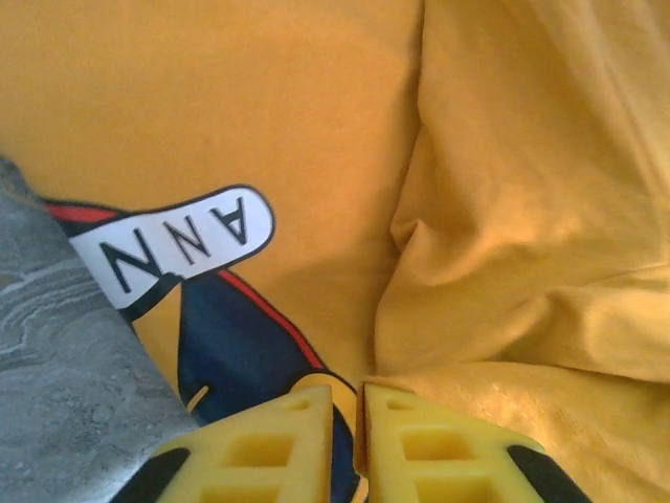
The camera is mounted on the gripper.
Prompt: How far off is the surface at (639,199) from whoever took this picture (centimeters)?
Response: Approx. 11 cm

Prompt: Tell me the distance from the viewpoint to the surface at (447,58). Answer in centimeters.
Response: Approx. 13 cm

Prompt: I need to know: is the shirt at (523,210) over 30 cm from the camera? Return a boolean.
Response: False

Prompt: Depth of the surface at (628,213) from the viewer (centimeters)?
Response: Approx. 11 cm

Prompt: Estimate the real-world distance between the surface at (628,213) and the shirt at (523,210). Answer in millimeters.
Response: Approx. 26 mm

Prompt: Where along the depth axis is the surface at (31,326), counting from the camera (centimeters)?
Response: Approx. 9 cm

